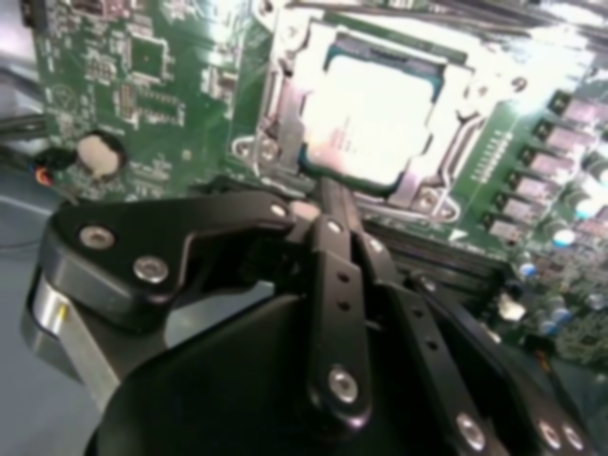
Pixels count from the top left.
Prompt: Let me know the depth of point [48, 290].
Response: roughly 71 millimeters

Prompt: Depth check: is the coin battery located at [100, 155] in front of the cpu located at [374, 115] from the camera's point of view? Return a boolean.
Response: false

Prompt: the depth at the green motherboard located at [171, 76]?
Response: roughly 155 millimeters

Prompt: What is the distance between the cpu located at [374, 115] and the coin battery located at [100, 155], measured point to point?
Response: roughly 126 millimeters

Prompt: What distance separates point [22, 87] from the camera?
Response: roughly 184 millimeters

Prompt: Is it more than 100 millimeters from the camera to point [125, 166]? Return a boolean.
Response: true

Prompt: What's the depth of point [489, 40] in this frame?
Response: roughly 127 millimeters

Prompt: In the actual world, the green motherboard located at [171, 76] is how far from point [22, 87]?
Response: roughly 90 millimeters

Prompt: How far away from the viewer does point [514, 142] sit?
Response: roughly 144 millimeters

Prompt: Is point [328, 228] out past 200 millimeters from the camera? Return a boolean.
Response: false

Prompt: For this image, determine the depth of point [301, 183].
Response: roughly 165 millimeters

